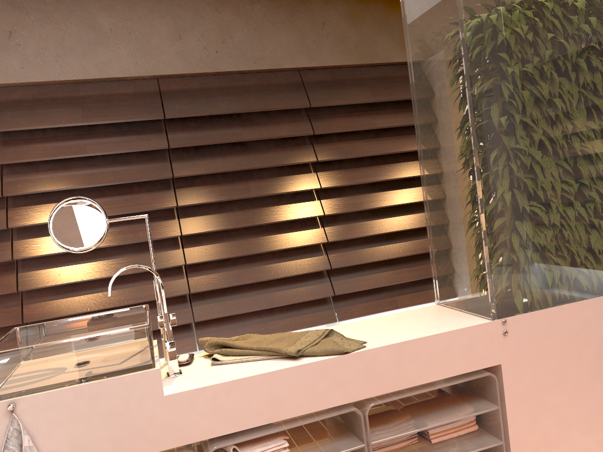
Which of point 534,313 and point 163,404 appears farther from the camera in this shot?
point 534,313

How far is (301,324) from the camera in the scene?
3.61m

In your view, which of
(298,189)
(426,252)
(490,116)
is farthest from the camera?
(426,252)

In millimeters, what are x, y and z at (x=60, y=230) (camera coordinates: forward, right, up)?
(1668, -769, -14)

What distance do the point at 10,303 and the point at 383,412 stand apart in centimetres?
241

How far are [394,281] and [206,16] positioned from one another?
7.37ft

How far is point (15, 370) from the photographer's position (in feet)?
4.37

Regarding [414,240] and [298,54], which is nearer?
[298,54]

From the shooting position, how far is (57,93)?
10.6 ft

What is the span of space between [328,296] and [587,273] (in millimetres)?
2017

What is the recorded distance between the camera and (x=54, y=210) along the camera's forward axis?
1683 millimetres

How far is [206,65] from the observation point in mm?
3461

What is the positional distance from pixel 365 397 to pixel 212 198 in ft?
6.86

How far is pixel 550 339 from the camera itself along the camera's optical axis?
5.96ft

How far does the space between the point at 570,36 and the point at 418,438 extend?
1.51m

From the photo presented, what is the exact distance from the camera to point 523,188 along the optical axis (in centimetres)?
177

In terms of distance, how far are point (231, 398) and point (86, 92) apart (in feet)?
8.24

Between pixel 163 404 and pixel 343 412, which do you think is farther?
pixel 343 412

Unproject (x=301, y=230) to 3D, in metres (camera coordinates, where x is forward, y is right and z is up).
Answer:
(3.65, 0.00, -0.03)

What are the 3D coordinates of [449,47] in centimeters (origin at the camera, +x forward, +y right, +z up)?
(175, 50, 60)

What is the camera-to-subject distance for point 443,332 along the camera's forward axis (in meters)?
1.69

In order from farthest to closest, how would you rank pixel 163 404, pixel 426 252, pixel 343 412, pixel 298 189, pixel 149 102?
pixel 426 252 > pixel 298 189 > pixel 149 102 > pixel 343 412 > pixel 163 404

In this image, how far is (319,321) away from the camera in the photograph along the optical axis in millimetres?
3648
